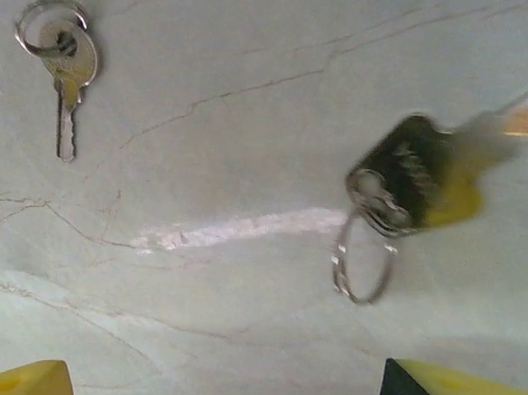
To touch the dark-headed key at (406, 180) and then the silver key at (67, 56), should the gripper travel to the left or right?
left
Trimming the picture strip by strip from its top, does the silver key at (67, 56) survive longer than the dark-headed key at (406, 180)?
no
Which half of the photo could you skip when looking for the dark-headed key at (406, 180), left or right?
left
